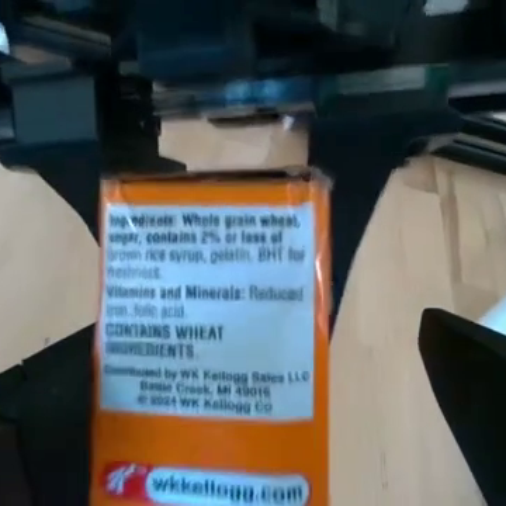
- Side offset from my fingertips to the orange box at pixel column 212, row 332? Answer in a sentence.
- Taken left-right from the claw, the orange box at pixel column 212, row 332 is located 0.015 m to the left.
